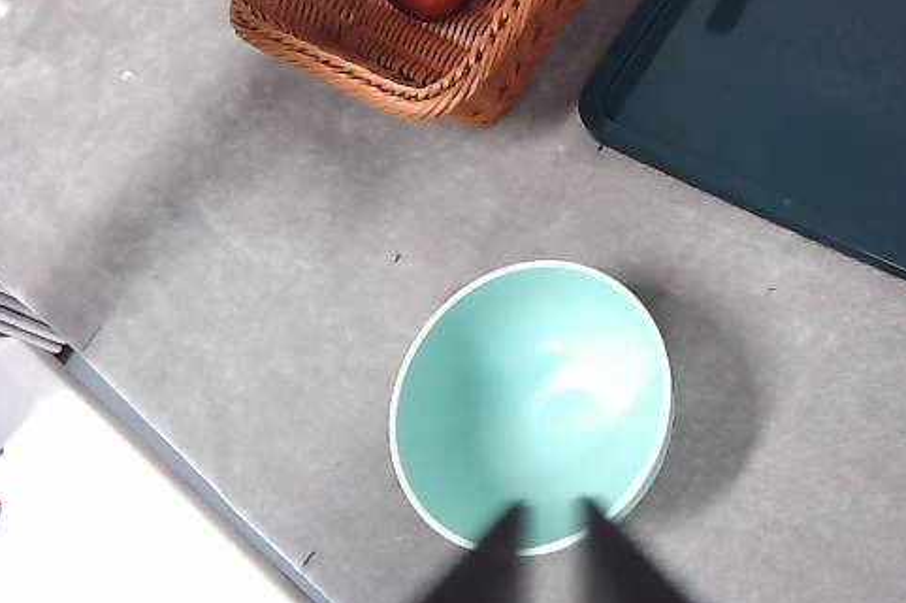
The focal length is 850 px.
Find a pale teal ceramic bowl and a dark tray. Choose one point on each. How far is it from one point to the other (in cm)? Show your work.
Pale teal ceramic bowl: pixel (532, 392), depth ~ 38.6 cm
Dark tray: pixel (901, 85), depth ~ 37.6 cm
Gap across the image ~ 21.3 cm
Depth gap = 38.6 - 37.6 = 1.0 cm
Total distance = sqrt(gap across the image**2 + depth gap**2) = sqrt(21.3**2 + 1.0**2) = 21.3 cm
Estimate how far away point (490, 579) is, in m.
0.096
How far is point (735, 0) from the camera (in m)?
0.427
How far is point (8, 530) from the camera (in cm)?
48.8
